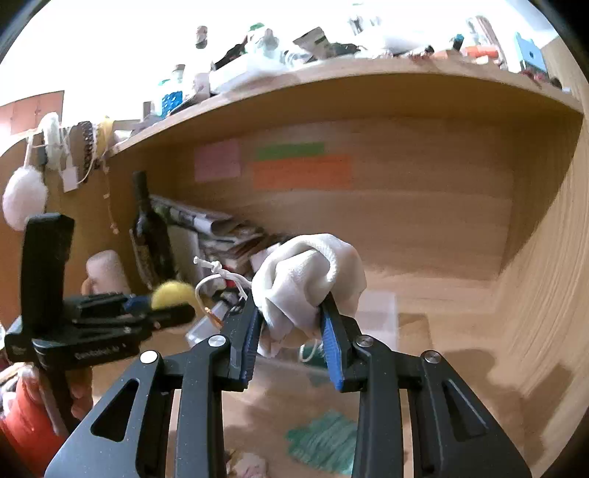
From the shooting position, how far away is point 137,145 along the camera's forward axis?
29.6 cm

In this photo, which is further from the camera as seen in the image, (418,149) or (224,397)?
(418,149)

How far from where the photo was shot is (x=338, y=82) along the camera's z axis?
0.528 feet

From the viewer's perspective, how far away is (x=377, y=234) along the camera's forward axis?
0.390 meters

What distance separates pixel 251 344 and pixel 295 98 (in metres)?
0.236

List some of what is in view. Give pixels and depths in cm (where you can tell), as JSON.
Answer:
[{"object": "patterned cloth", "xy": [250, 463]}, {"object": "teal knitted cloth", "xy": [327, 441]}, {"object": "cream mug", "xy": [104, 271], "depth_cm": 32.2}, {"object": "shelf", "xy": [331, 84], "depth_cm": 16.7}, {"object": "bin", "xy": [380, 316], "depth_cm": 32.0}, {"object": "white cloth pouch", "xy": [309, 275], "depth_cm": 10.7}]

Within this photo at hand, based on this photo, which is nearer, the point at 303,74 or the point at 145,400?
the point at 145,400

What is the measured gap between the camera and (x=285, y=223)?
46.2 cm

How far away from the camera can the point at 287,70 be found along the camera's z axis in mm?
159

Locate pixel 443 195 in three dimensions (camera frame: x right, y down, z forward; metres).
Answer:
(0.258, -0.082, 0.312)

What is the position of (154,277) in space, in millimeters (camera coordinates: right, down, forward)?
(-245, 61, 355)

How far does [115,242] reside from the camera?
39.1cm

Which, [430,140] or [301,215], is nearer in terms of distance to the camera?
[430,140]

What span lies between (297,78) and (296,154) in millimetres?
243

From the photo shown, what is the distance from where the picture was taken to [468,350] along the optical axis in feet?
0.782

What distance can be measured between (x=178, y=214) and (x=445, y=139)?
0.497m

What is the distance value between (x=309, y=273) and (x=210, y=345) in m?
0.056

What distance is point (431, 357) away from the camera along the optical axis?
0.063m
